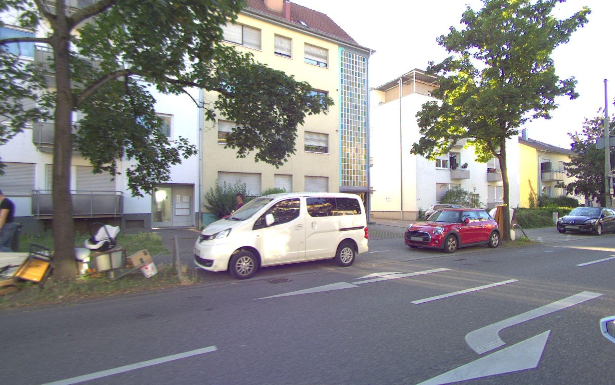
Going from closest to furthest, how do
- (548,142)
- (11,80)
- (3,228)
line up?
(11,80) < (3,228) < (548,142)

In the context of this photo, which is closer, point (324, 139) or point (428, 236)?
point (428, 236)

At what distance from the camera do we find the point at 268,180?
1878cm

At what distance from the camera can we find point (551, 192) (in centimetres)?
3925

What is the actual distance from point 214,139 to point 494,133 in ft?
44.1

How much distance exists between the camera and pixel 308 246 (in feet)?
24.7

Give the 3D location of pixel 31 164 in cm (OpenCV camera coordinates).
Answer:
(-1185, -124, 1344)

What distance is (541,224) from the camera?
21350 mm

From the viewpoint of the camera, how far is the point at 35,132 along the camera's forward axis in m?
12.5

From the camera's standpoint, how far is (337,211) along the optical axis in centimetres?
797

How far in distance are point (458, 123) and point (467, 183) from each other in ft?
62.1

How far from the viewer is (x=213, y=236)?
6.62 metres

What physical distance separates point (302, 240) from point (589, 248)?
386 inches

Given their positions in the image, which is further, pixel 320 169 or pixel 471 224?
pixel 320 169

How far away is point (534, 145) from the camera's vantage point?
36.4 meters

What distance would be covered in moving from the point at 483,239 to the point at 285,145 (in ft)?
26.7

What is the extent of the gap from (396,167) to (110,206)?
71.6ft

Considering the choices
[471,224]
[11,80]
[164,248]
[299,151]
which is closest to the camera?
[11,80]

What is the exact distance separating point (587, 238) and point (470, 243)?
6.33m

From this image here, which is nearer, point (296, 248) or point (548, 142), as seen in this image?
point (296, 248)

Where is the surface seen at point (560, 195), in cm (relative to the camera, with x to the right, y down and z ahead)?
(2761, 6, 3471)

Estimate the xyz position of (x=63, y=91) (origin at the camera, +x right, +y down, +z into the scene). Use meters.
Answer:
(-4.52, -1.81, 5.78)

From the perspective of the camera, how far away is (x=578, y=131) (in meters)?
35.6
